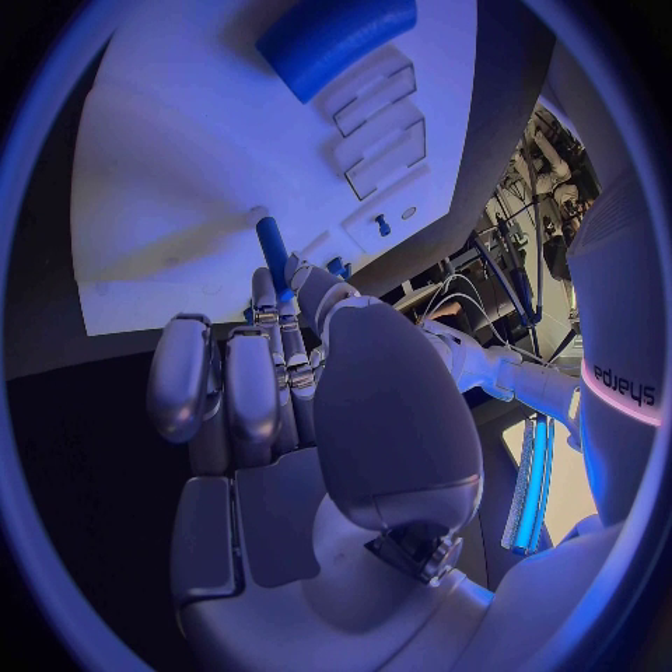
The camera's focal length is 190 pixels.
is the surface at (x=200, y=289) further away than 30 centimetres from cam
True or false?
false

